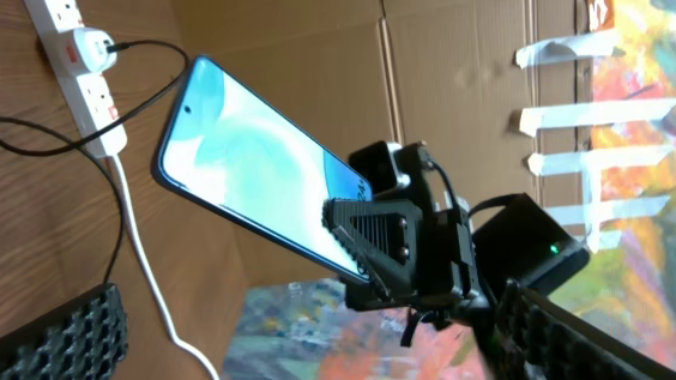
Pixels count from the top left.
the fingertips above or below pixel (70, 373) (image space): Above
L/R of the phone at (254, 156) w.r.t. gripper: Left
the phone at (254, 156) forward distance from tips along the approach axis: 0.12m
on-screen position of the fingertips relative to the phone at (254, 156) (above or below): Below
